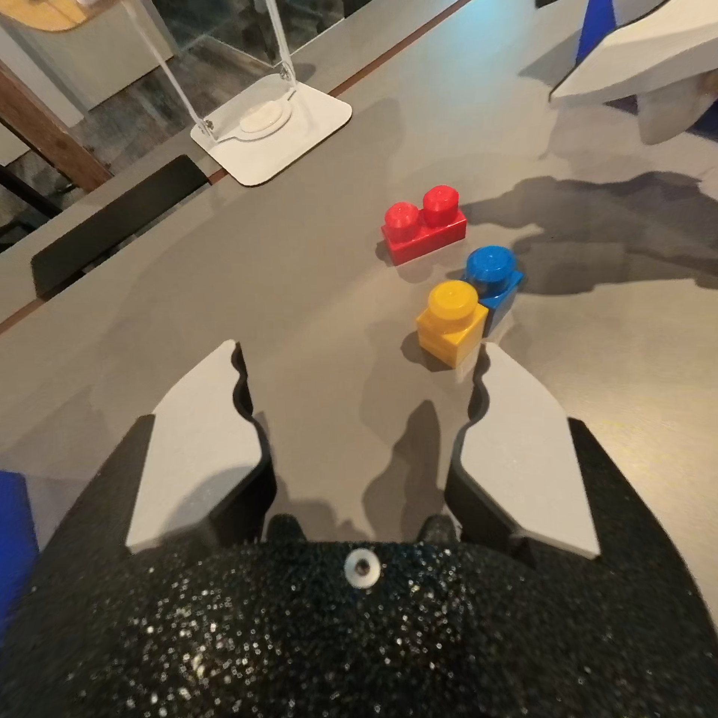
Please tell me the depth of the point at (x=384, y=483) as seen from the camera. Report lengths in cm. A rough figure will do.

19 cm.

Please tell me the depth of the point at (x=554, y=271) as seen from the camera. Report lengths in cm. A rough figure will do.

22 cm.

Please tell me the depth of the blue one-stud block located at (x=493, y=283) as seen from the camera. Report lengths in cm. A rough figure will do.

17 cm.

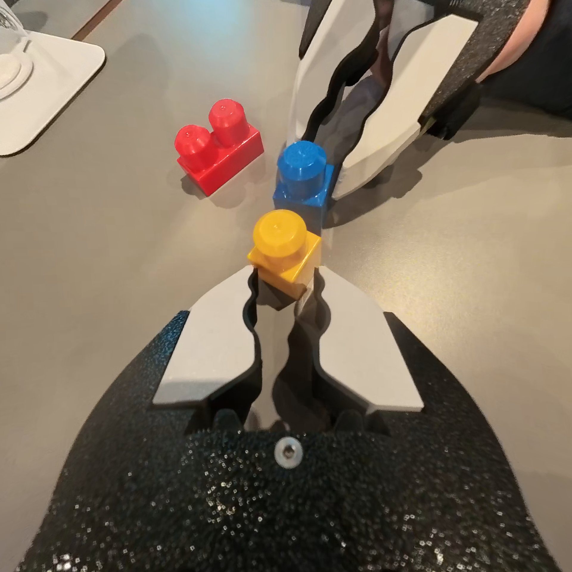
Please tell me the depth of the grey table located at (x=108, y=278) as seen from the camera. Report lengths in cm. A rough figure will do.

19 cm.

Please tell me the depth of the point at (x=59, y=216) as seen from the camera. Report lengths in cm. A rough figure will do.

21 cm.

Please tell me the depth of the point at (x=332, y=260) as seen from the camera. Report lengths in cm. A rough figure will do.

17 cm.

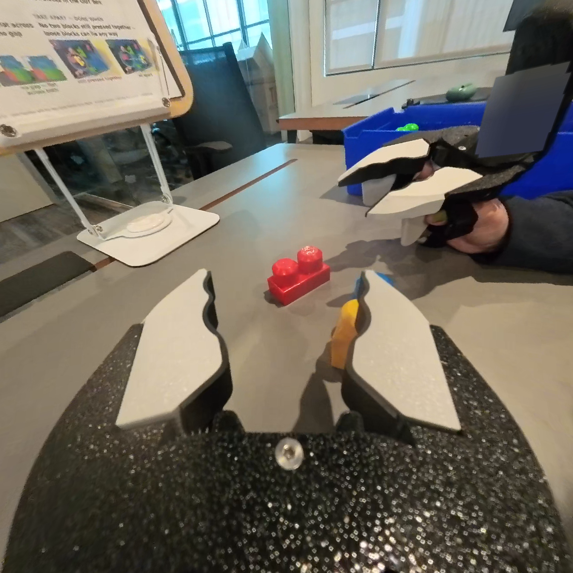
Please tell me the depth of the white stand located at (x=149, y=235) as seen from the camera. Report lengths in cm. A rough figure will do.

40 cm.

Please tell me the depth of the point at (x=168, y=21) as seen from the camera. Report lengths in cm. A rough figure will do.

413 cm.

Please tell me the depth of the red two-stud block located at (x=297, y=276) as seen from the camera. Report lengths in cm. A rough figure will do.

24 cm.

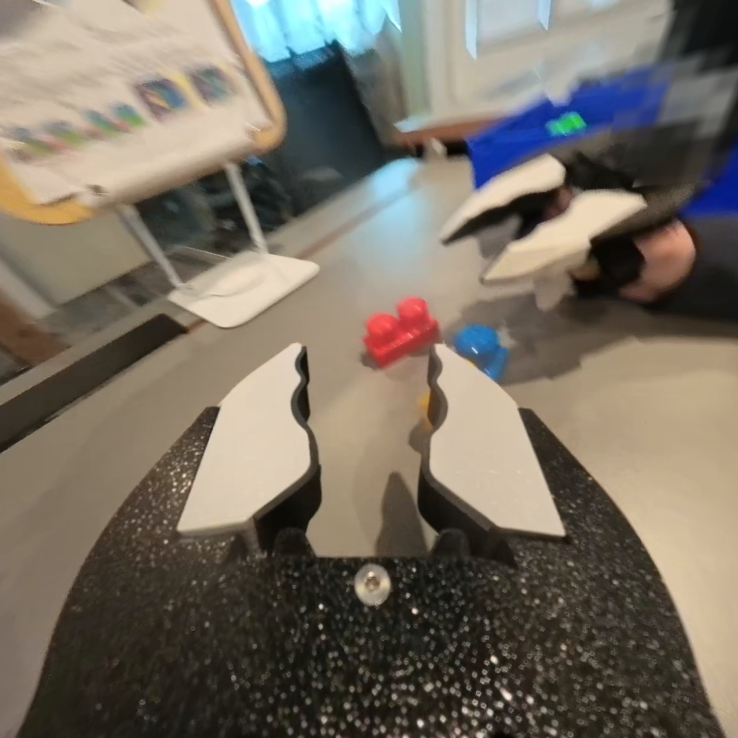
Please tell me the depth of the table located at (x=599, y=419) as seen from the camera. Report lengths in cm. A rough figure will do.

20 cm.

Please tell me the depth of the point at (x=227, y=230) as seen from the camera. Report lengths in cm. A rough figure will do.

322 cm.

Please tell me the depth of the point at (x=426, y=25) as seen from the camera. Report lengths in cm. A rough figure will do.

322 cm.

